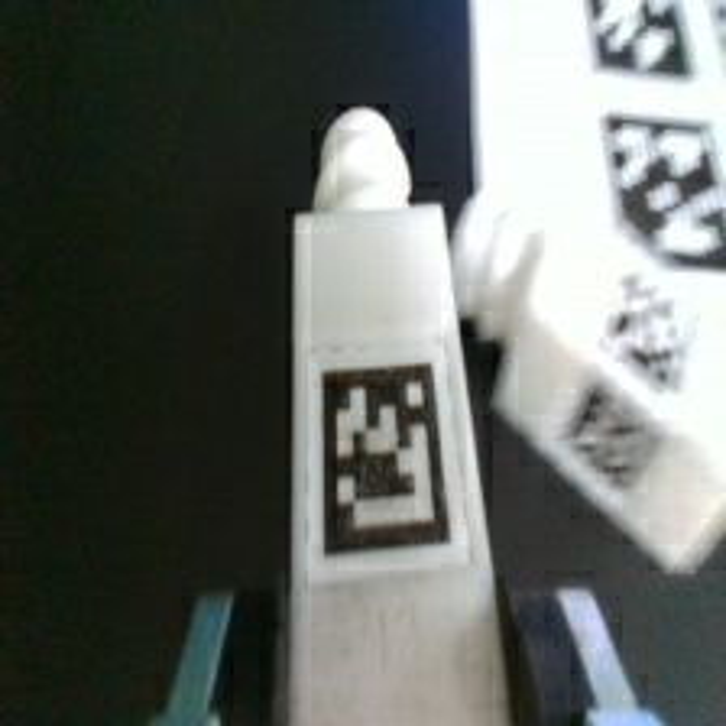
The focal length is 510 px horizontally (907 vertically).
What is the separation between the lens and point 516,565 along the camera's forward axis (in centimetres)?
15.0

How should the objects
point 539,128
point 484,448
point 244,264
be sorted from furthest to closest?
point 539,128 > point 244,264 > point 484,448

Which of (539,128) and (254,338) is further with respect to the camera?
(539,128)

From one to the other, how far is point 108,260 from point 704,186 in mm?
227

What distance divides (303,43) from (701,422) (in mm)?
172

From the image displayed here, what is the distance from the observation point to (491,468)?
160mm

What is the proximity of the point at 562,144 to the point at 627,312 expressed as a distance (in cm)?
7.6

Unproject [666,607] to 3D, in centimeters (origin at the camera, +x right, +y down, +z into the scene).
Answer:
(8.6, 4.1, 14.8)

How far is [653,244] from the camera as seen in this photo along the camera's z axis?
19.2 cm

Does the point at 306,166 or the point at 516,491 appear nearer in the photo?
the point at 516,491

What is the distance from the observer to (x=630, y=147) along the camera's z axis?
208 mm

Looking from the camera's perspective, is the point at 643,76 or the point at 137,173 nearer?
the point at 137,173

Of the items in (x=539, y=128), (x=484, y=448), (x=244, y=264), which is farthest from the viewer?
(x=539, y=128)

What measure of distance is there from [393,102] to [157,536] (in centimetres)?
13.2

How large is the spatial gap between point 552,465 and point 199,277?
0.408ft

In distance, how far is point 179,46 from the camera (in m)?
0.223

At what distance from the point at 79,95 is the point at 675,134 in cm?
24.6

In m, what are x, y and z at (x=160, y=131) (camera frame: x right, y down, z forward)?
(-0.083, -0.051, 0.205)

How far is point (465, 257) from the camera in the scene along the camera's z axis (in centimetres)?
15.9

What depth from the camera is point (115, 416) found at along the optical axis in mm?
163

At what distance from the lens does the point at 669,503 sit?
0.143m

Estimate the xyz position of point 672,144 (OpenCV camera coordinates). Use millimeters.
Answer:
(124, -49, 210)

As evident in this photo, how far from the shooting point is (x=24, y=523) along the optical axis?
0.150m
